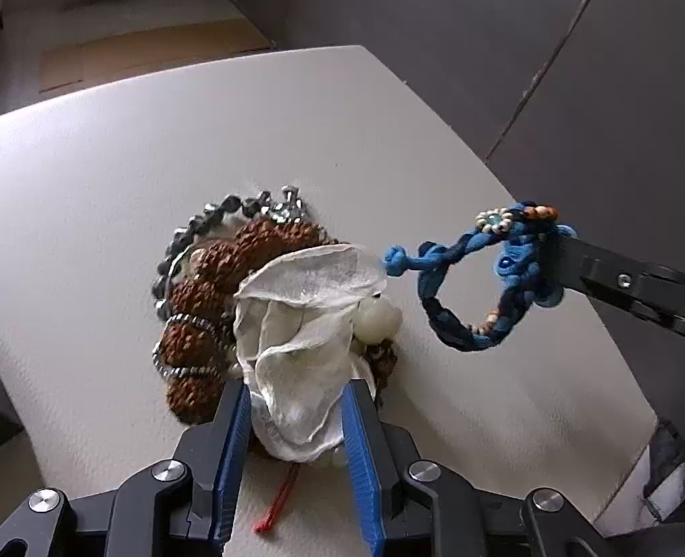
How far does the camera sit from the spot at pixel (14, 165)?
Close to 16.8 centimetres.
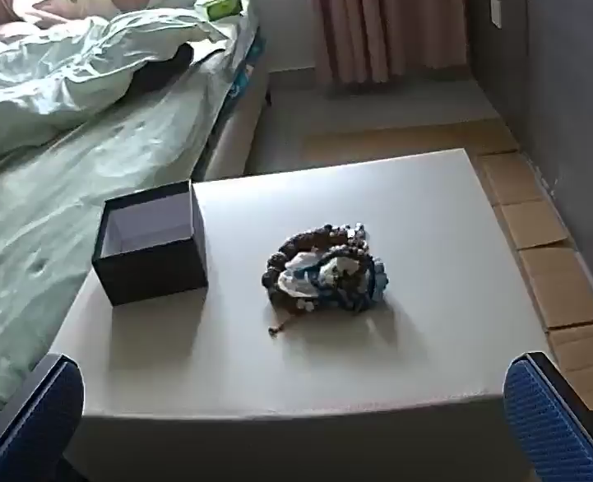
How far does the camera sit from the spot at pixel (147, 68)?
Close to 101.3 centimetres.
